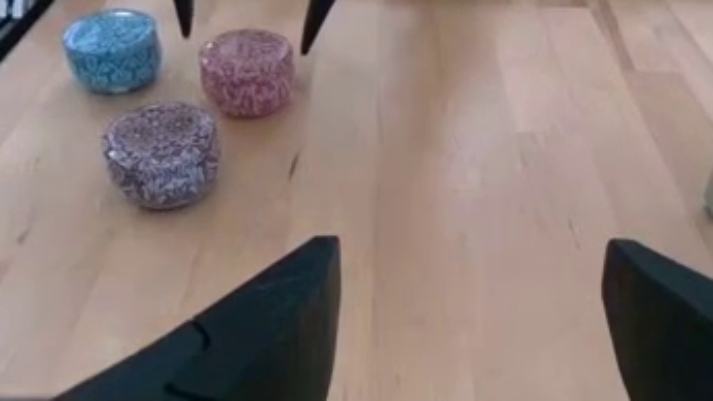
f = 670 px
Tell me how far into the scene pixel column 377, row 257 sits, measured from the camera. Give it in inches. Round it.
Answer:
Looks like 14 inches.
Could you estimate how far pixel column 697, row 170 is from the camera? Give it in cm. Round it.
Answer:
Roughly 41 centimetres from the viewpoint.
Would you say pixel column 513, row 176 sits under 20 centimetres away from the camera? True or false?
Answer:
False
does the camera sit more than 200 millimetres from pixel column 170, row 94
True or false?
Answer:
True
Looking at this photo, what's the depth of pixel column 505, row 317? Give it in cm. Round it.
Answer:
Roughly 33 centimetres from the viewpoint.
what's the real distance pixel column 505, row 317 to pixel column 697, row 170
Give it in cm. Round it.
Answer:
The distance is about 18 centimetres.
